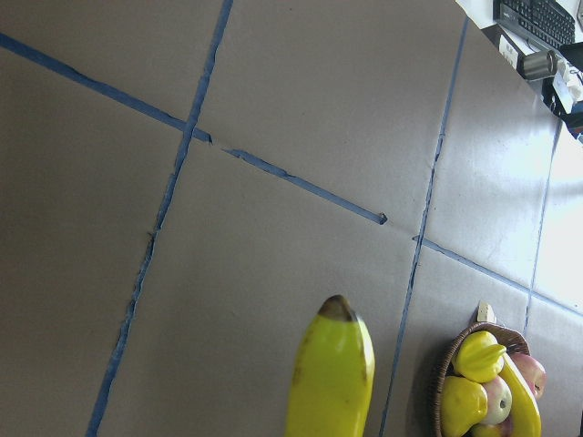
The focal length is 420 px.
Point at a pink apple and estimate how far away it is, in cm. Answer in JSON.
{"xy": [533, 372], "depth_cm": 71.4}
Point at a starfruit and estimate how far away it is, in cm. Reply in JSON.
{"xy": [478, 361], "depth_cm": 63.5}
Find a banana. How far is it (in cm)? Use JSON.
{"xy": [525, 414], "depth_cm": 65.9}
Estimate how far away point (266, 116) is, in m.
0.471
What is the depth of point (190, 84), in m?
0.416
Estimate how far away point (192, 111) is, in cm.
41.8
